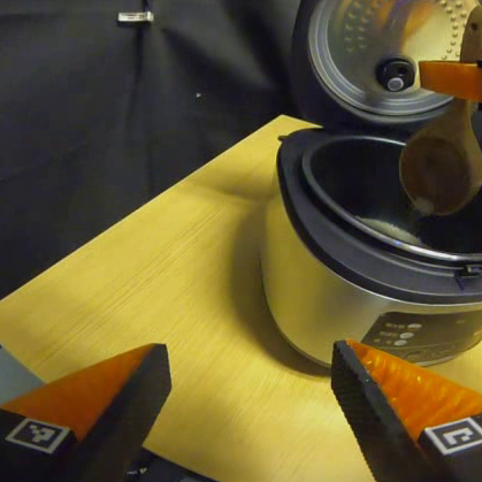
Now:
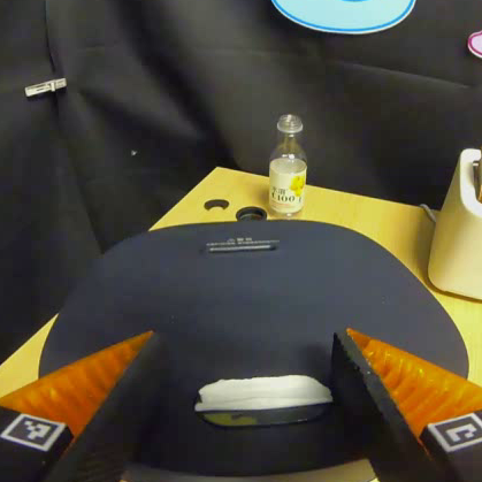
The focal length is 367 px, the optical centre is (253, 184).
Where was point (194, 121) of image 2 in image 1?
[268, 72]
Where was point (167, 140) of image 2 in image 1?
[237, 86]
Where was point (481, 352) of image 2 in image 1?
out of view
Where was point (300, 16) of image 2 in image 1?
hidden
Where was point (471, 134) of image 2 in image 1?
out of view
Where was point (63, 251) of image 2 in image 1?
[104, 181]
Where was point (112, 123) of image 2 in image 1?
[187, 64]
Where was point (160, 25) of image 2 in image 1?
out of view
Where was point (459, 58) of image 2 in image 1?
out of view
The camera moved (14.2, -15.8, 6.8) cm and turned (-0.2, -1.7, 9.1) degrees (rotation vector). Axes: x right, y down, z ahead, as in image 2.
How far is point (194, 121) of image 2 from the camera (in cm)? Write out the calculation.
In image 1: (268, 72)
Lens distortion: too large to triangulate
Depth ≈ 78.4 cm
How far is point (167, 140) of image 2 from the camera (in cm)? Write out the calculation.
In image 1: (237, 86)
Lens distortion: too large to triangulate
Depth ≈ 82.4 cm
